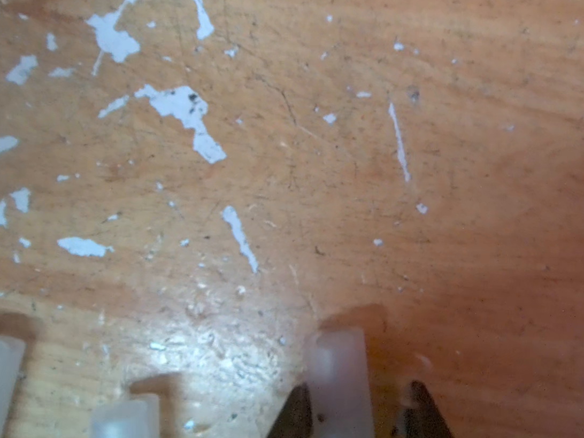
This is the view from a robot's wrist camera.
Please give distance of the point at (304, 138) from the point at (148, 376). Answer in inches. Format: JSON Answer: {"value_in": 3.1}
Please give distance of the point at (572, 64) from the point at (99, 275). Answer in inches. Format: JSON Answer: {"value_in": 5.7}
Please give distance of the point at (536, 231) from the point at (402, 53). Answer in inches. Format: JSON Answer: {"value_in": 2.3}
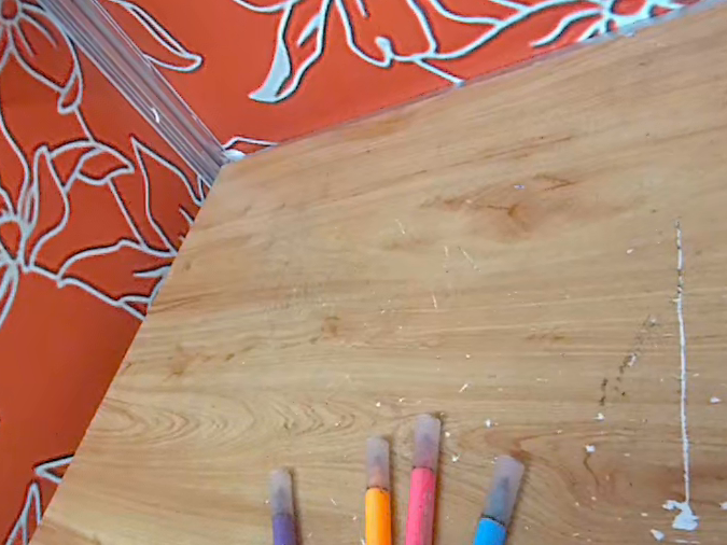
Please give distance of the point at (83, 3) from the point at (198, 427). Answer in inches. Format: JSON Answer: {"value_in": 18.6}
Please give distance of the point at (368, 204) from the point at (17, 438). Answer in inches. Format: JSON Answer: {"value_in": 16.5}
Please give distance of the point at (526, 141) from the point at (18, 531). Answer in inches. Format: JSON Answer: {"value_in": 23.3}
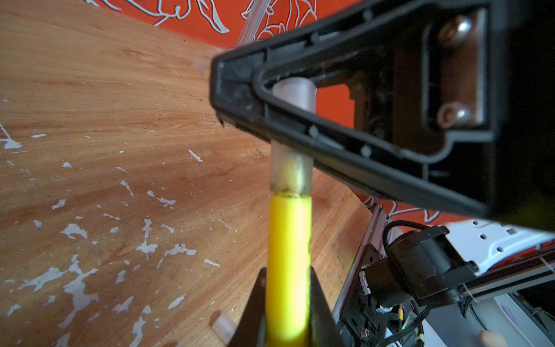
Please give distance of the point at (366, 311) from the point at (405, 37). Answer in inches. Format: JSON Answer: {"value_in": 14.0}
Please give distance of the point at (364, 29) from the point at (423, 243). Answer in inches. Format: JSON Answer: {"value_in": 11.9}
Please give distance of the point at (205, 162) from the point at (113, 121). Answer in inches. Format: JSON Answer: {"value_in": 5.0}
